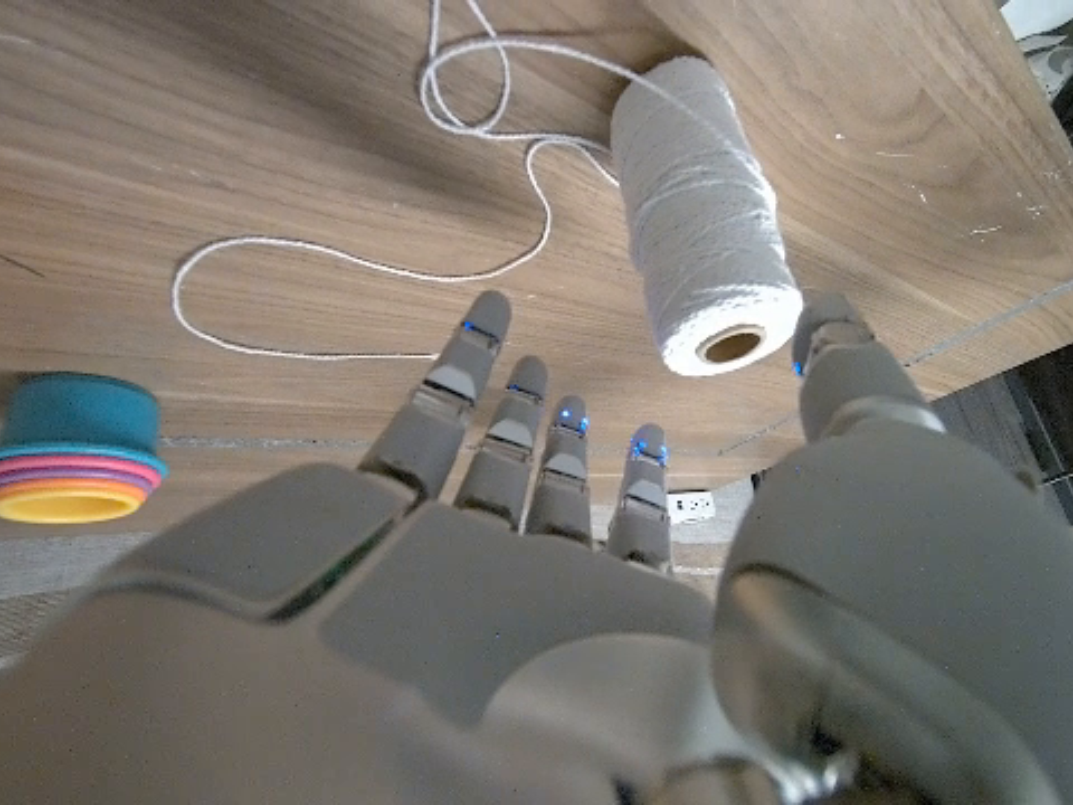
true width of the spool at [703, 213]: 5.1cm
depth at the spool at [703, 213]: 16.1cm
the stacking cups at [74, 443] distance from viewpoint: 25.3cm
